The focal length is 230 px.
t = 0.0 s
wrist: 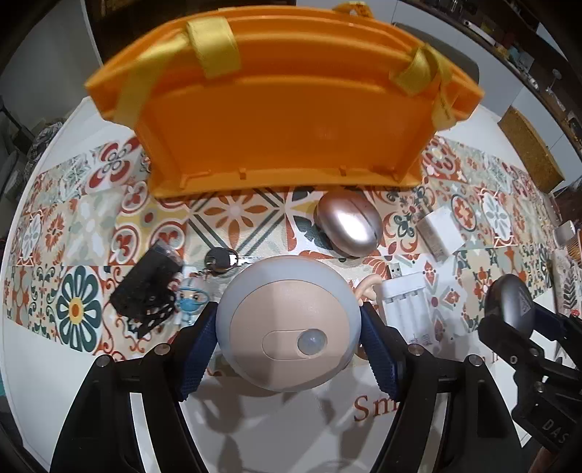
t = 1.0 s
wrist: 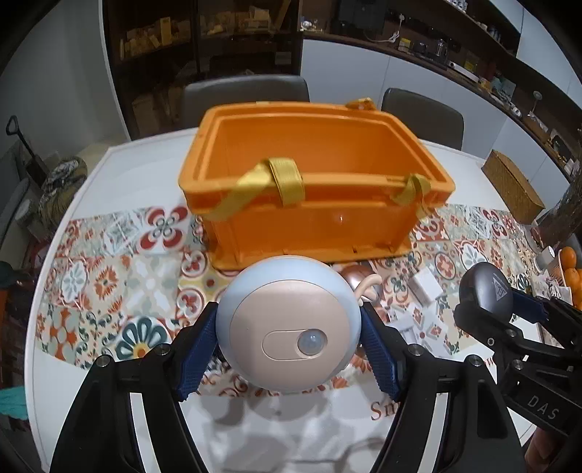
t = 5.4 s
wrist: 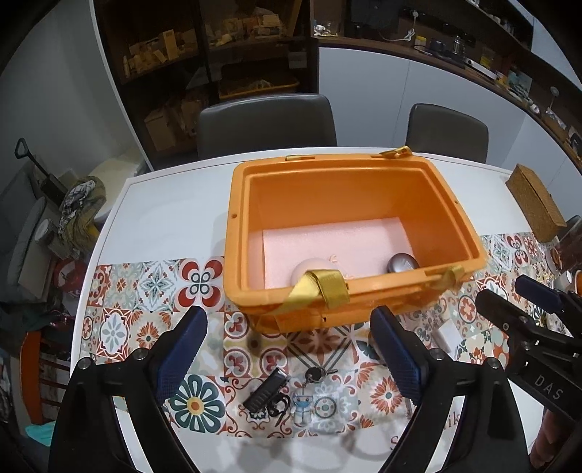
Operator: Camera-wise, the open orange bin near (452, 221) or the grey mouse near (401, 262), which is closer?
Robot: That's the open orange bin.
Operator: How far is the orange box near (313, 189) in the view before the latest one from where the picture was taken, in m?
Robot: About 0.187 m from the camera.
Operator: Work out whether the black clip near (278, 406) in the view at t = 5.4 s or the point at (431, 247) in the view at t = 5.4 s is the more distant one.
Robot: Looks like the point at (431, 247) in the view at t = 5.4 s.
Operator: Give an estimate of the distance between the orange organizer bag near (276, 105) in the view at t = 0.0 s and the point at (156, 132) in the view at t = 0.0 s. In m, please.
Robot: About 0.087 m apart.
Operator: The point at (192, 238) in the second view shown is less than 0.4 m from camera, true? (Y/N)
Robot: Y
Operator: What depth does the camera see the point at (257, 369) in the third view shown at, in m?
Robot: Maybe 0.268 m.
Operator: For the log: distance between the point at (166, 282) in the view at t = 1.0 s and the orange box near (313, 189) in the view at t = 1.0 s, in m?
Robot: That's roughly 0.229 m.
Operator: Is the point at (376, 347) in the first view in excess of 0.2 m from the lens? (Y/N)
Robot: N
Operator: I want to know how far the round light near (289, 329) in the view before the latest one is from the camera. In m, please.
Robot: I'd say 0.089 m.
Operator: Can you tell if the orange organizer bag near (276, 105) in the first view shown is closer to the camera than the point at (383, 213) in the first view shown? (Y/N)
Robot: Y
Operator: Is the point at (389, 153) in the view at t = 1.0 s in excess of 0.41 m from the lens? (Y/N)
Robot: N
